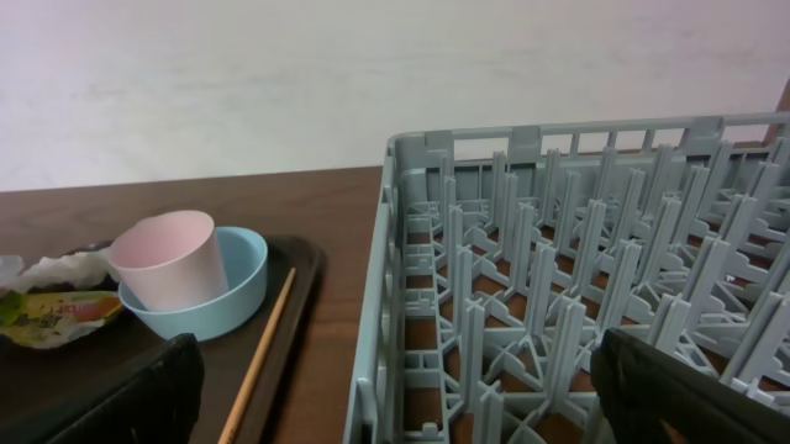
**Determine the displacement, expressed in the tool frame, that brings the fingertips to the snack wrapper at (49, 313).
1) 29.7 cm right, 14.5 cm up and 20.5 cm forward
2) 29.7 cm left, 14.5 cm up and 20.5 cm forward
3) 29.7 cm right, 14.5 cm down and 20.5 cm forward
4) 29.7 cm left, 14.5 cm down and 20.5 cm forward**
4

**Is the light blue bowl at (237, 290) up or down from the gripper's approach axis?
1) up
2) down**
2

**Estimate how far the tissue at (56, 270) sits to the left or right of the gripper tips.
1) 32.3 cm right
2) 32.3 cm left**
2

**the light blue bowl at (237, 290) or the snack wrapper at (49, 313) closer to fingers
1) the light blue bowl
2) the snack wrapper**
1

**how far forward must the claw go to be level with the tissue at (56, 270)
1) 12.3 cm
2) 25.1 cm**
2

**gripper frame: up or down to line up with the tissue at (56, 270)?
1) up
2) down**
2

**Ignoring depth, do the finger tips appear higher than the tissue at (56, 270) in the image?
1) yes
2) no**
2

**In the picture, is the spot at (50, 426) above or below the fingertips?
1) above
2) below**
2

